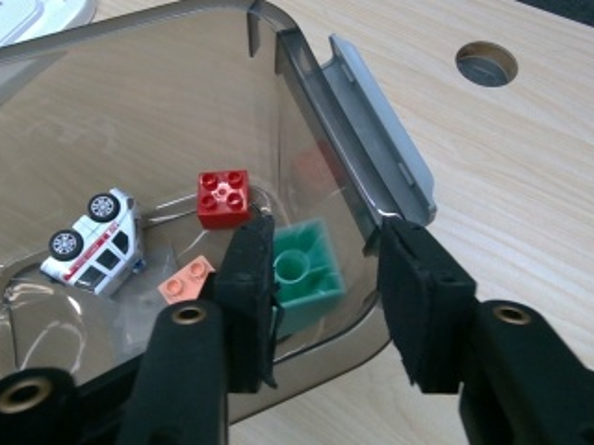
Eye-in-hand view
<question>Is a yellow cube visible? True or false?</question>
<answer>false</answer>
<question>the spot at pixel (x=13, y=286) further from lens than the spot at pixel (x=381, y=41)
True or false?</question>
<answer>false</answer>
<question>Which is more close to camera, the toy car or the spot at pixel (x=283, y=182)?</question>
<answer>toy car</answer>
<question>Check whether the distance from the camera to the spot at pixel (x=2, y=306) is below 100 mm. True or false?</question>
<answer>false</answer>
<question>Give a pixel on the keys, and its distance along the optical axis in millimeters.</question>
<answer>no keys visible</answer>
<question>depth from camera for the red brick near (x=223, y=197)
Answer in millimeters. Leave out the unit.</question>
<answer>254</answer>
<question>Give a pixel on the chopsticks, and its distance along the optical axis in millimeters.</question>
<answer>chopsticks not found</answer>
